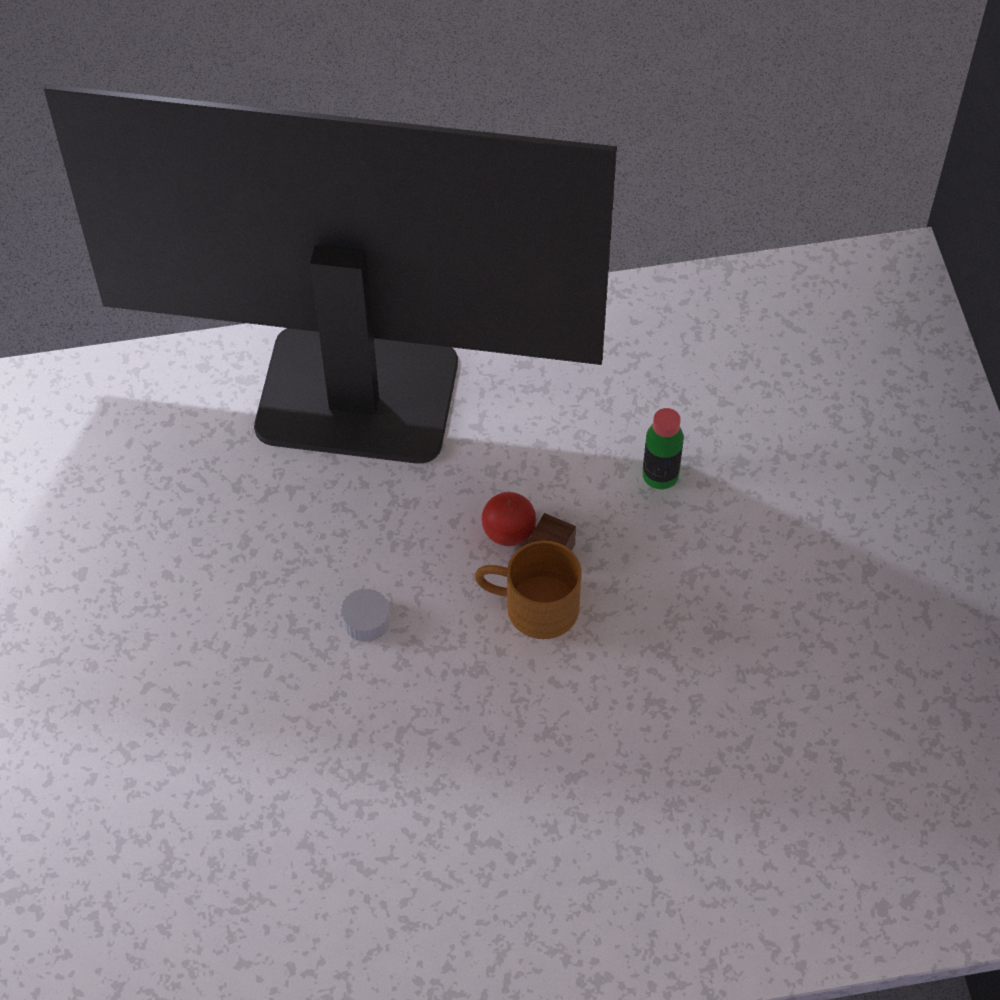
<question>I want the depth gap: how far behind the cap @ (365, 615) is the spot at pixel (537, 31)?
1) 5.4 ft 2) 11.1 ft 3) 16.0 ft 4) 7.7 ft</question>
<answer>1</answer>
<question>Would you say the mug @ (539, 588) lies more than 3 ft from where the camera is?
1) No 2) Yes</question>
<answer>2</answer>
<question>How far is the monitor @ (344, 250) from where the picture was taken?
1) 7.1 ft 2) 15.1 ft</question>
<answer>1</answer>
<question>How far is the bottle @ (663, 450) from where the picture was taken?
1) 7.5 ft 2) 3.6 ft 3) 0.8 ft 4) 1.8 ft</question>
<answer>1</answer>
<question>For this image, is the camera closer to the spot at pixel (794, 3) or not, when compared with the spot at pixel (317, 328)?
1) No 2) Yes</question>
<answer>1</answer>
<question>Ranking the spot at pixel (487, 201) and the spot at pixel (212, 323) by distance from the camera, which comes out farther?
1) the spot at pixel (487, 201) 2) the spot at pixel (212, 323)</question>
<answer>2</answer>
